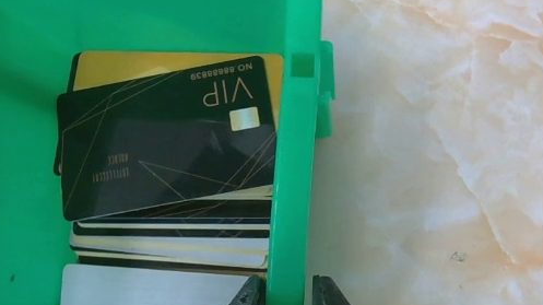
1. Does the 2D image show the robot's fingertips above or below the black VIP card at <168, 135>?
below
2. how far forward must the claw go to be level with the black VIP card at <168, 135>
0.062 m
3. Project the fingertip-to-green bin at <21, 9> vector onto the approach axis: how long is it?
0.072 m
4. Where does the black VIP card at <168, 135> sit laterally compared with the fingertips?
0.049 m to the left
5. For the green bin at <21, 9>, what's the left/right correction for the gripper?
0.090 m to the left
